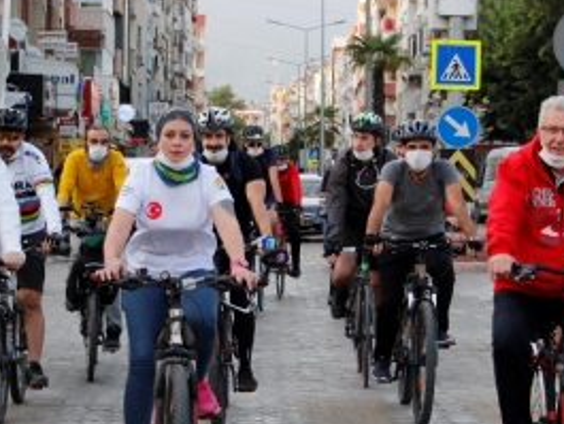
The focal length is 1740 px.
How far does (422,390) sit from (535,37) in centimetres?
5852

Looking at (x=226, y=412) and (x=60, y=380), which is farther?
(x=60, y=380)

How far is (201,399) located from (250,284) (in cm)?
73

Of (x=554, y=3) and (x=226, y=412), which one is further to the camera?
(x=554, y=3)

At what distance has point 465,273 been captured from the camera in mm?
26214

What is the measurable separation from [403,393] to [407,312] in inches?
24.4

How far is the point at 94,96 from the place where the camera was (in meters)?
62.0

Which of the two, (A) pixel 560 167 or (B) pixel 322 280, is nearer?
(A) pixel 560 167

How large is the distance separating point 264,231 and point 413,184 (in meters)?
2.17

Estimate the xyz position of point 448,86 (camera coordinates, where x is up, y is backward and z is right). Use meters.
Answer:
(1.78, -24.68, 2.35)

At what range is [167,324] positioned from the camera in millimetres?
6935

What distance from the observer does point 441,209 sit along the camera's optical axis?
1116 centimetres

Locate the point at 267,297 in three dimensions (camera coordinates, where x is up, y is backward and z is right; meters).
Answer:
(-1.05, -21.29, -0.18)

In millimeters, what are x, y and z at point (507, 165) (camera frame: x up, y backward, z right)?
(194, -7213, 935)

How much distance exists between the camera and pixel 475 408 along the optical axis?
36.3 ft

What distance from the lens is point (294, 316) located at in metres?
18.4

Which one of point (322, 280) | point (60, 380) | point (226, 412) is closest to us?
point (226, 412)

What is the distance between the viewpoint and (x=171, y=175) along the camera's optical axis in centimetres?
734

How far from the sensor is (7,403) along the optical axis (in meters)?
10.6

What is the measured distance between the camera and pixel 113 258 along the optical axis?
708 cm

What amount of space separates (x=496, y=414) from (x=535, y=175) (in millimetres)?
3838

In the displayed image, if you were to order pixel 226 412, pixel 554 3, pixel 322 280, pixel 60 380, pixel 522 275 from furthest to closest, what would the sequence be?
pixel 554 3, pixel 322 280, pixel 60 380, pixel 226 412, pixel 522 275

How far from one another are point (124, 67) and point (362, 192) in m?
65.3
